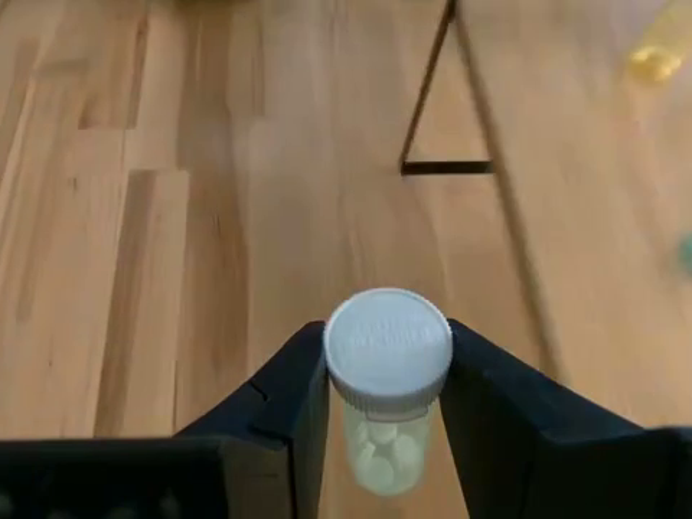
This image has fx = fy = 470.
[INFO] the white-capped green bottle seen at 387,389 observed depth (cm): 8.5
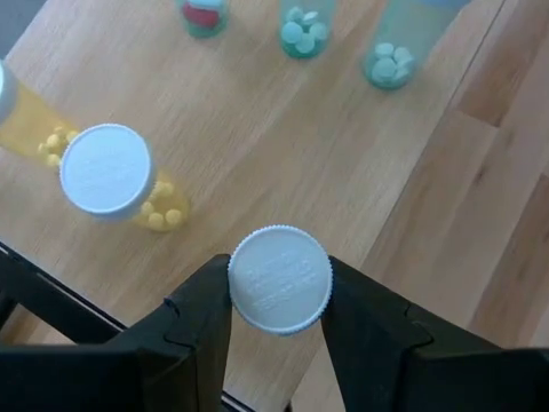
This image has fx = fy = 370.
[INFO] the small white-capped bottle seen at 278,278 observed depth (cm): 9.1
